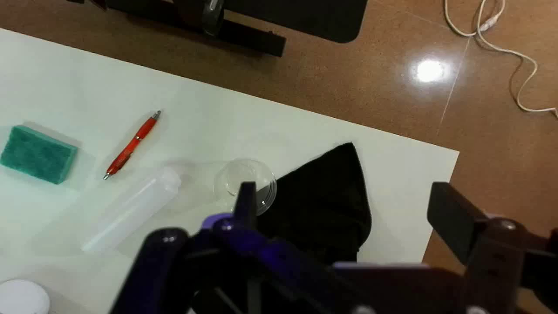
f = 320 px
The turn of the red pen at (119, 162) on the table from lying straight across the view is 50°.
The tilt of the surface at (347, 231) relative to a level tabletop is 18°.
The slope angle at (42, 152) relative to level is 2°.
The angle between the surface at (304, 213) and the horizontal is 48°.
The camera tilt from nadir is 17°.
